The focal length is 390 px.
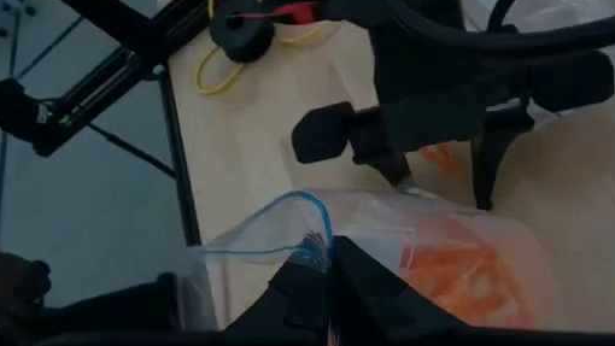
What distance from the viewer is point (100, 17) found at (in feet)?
1.530

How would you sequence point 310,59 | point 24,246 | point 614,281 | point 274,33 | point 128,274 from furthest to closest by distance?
point 24,246 > point 128,274 > point 274,33 > point 310,59 > point 614,281

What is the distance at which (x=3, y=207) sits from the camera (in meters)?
2.158

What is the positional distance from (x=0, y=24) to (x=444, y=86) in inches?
158.37

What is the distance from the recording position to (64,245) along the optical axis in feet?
5.783

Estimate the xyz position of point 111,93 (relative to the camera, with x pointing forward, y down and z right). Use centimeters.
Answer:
(56.9, -11.9, -29.4)

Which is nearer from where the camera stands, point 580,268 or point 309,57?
point 580,268

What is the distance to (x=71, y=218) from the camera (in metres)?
1.803

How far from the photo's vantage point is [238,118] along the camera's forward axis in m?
0.442

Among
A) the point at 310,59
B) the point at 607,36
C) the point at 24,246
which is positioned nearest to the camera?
the point at 607,36

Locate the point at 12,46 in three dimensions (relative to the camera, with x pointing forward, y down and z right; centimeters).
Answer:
(280.2, -95.2, -221.3)

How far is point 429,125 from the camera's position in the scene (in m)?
0.208

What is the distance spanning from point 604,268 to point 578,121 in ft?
0.334

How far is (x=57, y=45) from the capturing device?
2.455 m

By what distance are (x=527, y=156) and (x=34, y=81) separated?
297.2 centimetres

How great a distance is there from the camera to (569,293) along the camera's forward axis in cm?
25.2

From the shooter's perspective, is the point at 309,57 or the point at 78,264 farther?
the point at 78,264

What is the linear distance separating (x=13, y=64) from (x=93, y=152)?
4.800 ft

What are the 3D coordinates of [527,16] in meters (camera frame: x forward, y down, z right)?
(0.327, -0.126, 0.177)

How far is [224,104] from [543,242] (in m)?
0.346

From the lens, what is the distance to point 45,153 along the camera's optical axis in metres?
0.612

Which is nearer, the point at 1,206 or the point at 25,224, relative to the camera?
the point at 25,224

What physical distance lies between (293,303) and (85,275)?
1.887 m
